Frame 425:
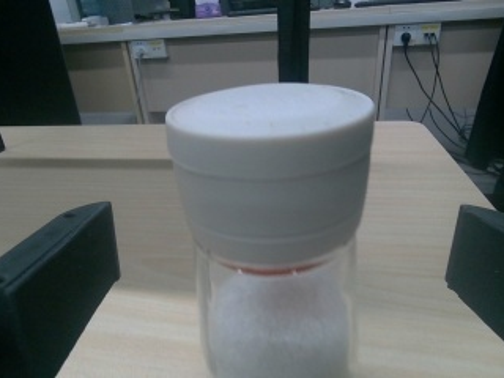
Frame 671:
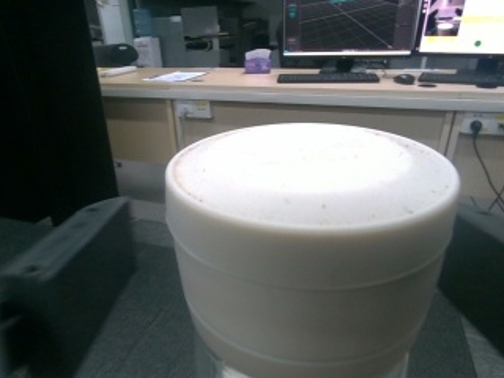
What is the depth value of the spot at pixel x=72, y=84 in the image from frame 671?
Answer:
about 1.30 m
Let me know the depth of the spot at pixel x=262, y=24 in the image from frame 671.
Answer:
about 4.37 m
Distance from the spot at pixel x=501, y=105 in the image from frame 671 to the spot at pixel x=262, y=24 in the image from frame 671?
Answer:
about 3.75 m
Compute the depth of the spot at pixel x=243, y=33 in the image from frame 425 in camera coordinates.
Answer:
about 1.55 m
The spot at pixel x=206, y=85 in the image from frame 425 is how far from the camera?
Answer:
about 1.70 m
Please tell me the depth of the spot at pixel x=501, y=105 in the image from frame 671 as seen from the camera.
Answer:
about 1.18 m
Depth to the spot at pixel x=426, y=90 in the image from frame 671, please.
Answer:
about 1.28 m
